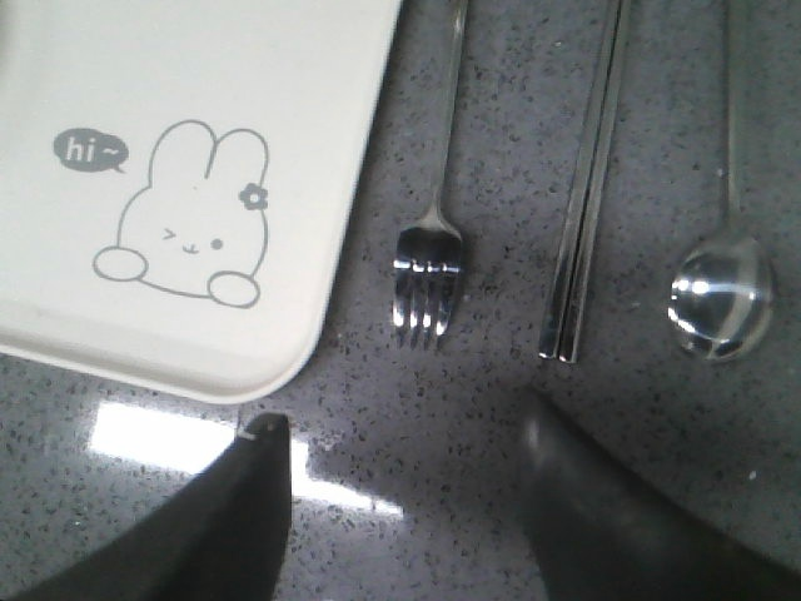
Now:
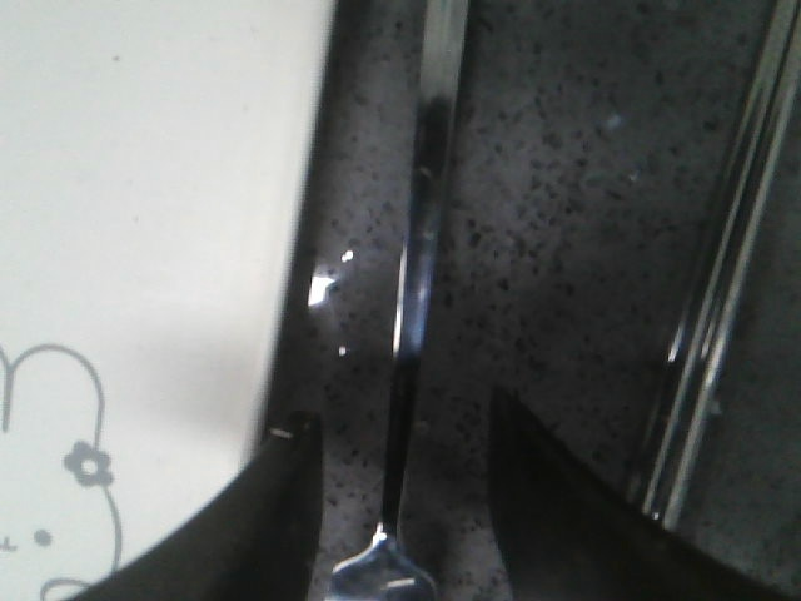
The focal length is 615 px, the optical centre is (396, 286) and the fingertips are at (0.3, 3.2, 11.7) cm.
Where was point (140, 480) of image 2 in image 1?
[284, 205]
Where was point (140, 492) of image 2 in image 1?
[283, 212]
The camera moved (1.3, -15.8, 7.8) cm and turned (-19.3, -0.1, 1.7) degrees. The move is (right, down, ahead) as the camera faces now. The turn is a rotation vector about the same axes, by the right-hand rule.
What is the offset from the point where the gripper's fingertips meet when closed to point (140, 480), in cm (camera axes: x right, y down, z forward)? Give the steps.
In image 1: (284, 205)
Lens distortion: small
With the camera's turn undone = (284, 205) rotated by (19.3, 0.1, -1.7) degrees = (267, -21)
Disparity in y = -21 - 480 = -501 px
Pixels from centre = -21 - 286 = -307 px
Depth = (focal length * move down - pixels from centre * move ahead) / disparity = (615 * (-15.8) - (-307) * 7.8) / (-501) = (-9717 - (-2394.6)) / (-501) = -7322.4 / (-501) = 14.6 cm
Right of the camera = (x - centre x) * depth / focal length = (140 - 396) * 14.6 / 615 = -6.1 cm
Down from the camera = (y - centre y) * depth / focal length = (480 - 286) * 14.6 / 615 = 4.6 cm
Offset = (right, down, depth) - fingertips = (-6.1, 4.6, 14.6) - (0.3, 3.2, 11.7) = (-6.4, 1.4, 2.9) cm
Would the fingertips close on that exact spot? no
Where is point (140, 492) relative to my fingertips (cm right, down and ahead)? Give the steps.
In image 1: (283, 212)
Lens distortion: small
With the camera's turn undone = (283, 212) rotated by (19.3, 0.1, -1.7) degrees = (267, -12)
Disparity in y = -12 - 492 = -504 px
Pixels from centre = -12 - 286 = -298 px
Depth = (focal length * move down - pixels from centre * move ahead) / disparity = (615 * (-15.8) - (-298) * 7.8) / (-504) = (-9717 - (-2324.4)) / (-504) = -7392.6 / (-504) = 14.7 cm
Right of the camera = (x - centre x) * depth / focal length = (140 - 396) * 14.7 / 615 = -6.1 cm
Down from the camera = (y - centre y) * depth / focal length = (492 - 286) * 14.7 / 615 = 4.9 cm
Offset = (right, down, depth) - fingertips = (-6.1, 4.9, 14.7) - (0.3, 3.2, 11.7) = (-6.4, 1.7, 3.0) cm
Would the fingertips close on that exact spot? no
